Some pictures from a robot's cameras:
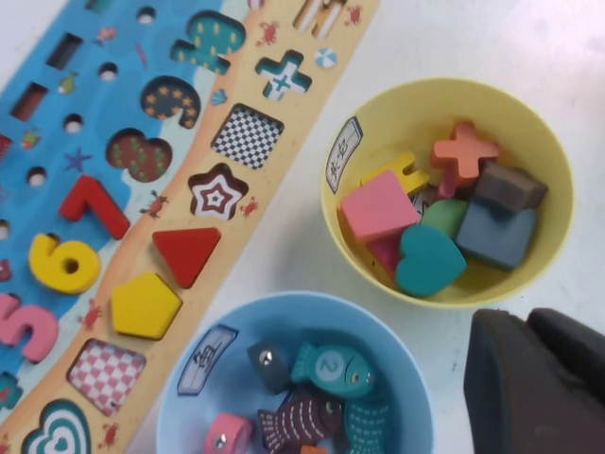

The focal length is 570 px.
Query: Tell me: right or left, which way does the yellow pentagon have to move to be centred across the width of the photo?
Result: Right
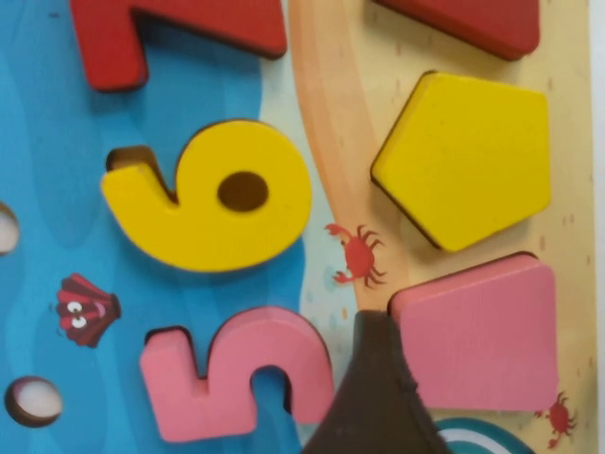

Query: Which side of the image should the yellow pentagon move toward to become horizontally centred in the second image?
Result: Left
